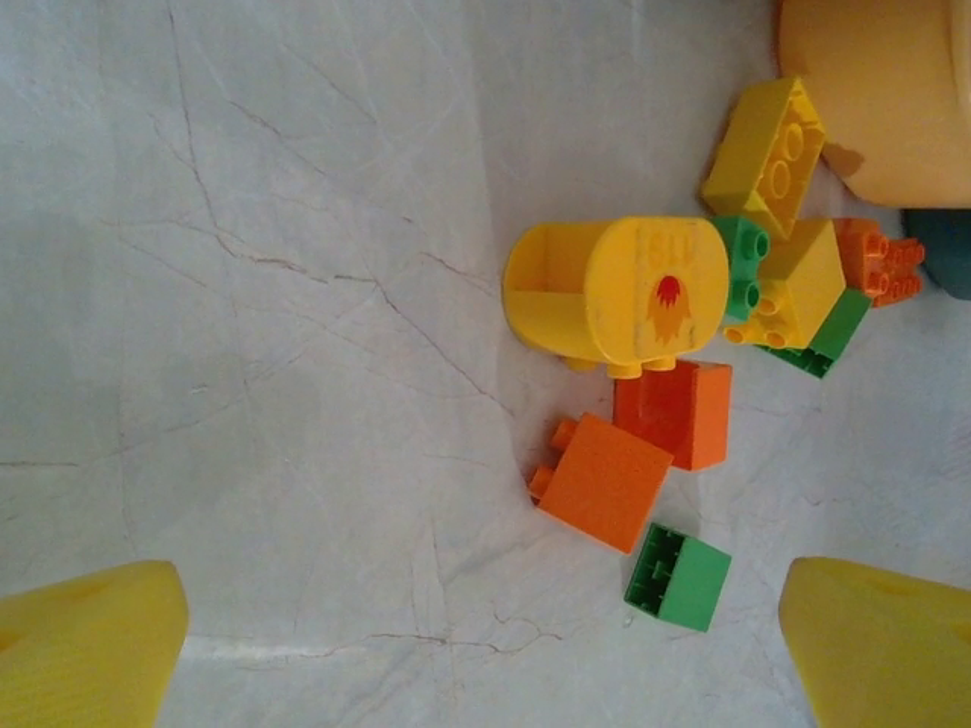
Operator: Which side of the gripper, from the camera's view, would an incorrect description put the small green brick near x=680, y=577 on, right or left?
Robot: Left
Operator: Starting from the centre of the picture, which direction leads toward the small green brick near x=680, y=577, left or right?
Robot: Right
